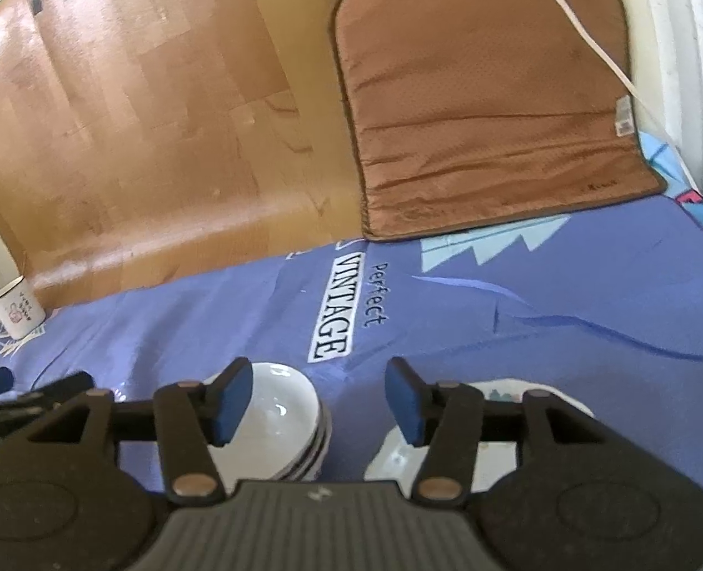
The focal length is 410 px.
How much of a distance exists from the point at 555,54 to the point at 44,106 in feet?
2.341

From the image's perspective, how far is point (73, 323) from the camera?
1.681ft

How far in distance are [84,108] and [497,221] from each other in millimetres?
569

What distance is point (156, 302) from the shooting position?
489 millimetres

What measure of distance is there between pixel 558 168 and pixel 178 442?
1.620 feet

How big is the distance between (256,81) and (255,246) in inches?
8.55

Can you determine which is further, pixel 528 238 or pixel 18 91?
pixel 18 91

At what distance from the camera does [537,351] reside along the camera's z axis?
246mm

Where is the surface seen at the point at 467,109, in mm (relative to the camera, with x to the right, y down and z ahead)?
(136, -200, 434)

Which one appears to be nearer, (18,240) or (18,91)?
(18,91)

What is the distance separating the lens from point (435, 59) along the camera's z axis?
406 mm

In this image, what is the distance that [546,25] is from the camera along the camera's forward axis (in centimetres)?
36.6

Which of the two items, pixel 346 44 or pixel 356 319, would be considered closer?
pixel 356 319

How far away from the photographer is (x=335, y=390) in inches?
10.81

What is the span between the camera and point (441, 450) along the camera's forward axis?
0.228 feet

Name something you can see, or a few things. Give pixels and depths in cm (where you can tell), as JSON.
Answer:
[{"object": "floral plate", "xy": [501, 395]}, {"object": "blue cloth", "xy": [579, 356], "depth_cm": 23.1}]

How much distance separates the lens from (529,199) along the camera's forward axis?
422 millimetres

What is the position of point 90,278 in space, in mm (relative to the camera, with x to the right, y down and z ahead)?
(-446, -9, 611)
